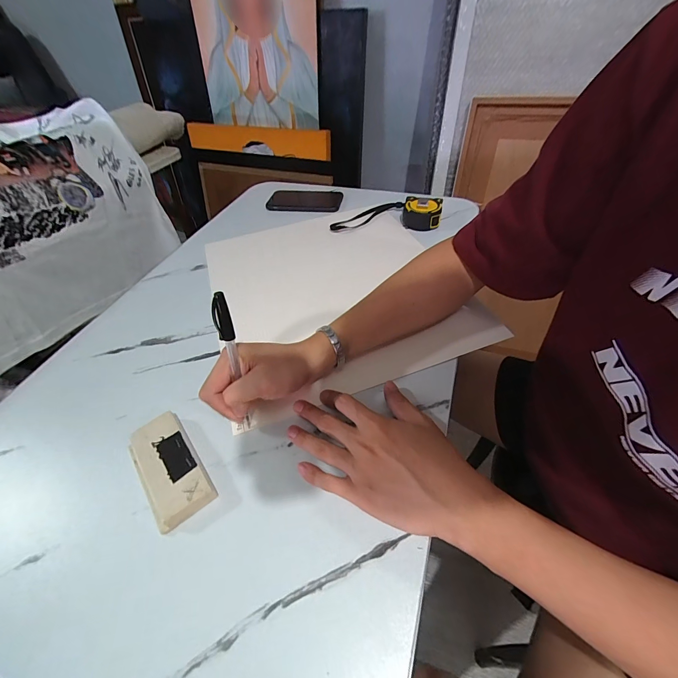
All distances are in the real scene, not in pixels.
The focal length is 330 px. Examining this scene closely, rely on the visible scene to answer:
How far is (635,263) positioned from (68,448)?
0.542m

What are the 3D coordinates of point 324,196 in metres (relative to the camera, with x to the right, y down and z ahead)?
(-0.030, -0.295, 0.676)

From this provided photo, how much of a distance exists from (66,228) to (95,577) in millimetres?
527

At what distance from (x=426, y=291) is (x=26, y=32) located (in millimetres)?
2378

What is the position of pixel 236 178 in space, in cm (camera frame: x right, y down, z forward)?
(-40.5, -63.4, 128.9)

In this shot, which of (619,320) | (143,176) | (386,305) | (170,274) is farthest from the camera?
(143,176)

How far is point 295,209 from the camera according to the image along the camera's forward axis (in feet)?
2.147

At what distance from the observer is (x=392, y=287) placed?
0.374 metres

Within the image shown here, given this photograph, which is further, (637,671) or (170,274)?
(170,274)

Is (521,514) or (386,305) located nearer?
(521,514)

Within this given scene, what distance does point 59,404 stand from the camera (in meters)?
0.378

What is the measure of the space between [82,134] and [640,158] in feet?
2.509

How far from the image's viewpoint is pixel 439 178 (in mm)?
941

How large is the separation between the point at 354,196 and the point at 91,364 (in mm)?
543

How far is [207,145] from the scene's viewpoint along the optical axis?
1.280 metres

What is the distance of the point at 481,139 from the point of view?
847 millimetres

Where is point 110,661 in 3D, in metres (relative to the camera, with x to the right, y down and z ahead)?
(-0.163, 0.230, 0.232)

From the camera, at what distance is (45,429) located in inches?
14.13

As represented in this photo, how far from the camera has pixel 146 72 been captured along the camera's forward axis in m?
1.213

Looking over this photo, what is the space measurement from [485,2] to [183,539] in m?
1.163

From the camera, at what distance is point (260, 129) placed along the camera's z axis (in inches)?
47.08

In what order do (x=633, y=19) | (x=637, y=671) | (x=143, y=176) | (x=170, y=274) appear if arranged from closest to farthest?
1. (x=637, y=671)
2. (x=170, y=274)
3. (x=143, y=176)
4. (x=633, y=19)

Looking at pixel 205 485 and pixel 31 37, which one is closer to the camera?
pixel 205 485
